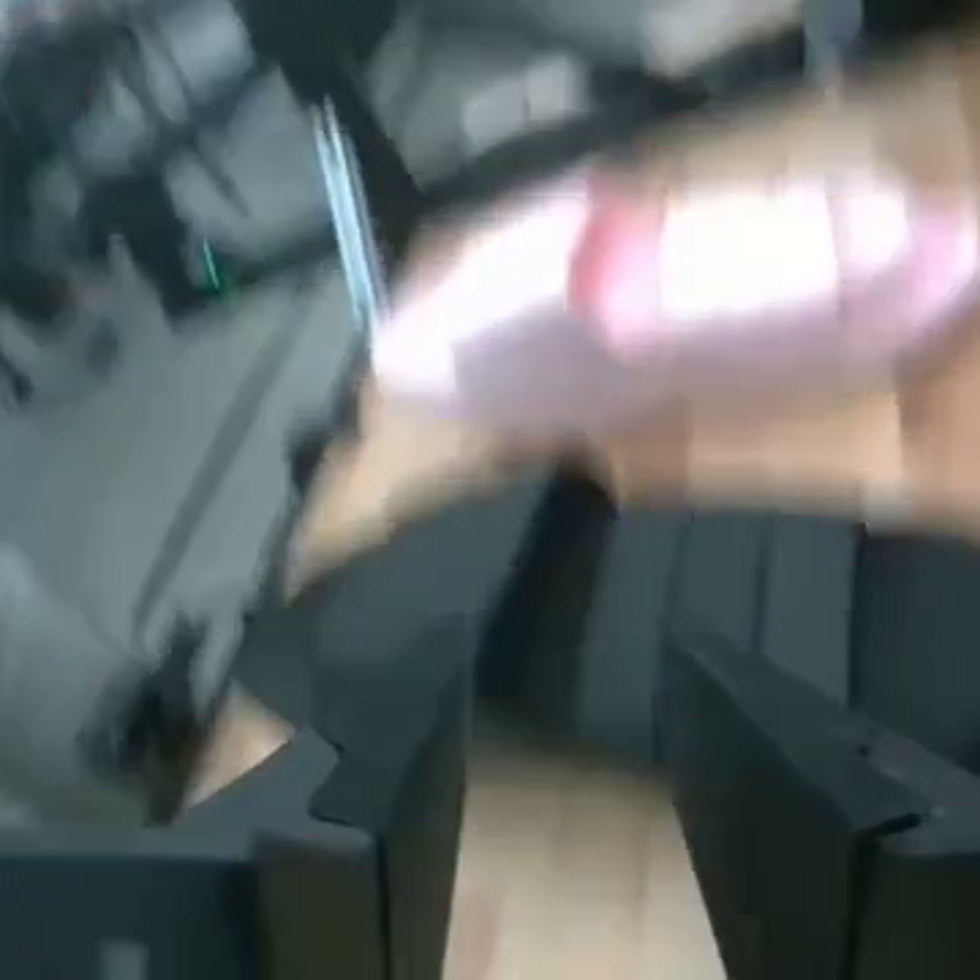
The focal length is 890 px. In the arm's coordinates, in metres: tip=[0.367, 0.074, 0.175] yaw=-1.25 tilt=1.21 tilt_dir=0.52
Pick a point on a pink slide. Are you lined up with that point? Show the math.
Pink slide: pixel (619, 300)
Where the gripper would land if lowered vertically: below the picture
Error right in the picture ≈ -0.009 m
Error up in the picture ≈ 0.263 m
Picture right, in the arm's axes = (cos(yaw), sin(yaw)) = (cos(-1.25), sin(-1.25)) = (0.315, -0.949)
Picture up, in the arm's axes = (-sin(yaw), cos(yaw)) = (0.949, 0.315)
Move = error right · picture right + error up · picture up = -0.009 · (0.315, -0.949) + 0.263 · (0.949, 0.315) = (0.247, 0.091) m
Goal = tip + move = (0.367, 0.074) + (0.247, 0.091) = (0.614, 0.165) m
Distance to move = √(0.247² + 0.091²) = 0.263 m
Lined up (within 0.02 m)? 0.263 ≥ 0.02, so no
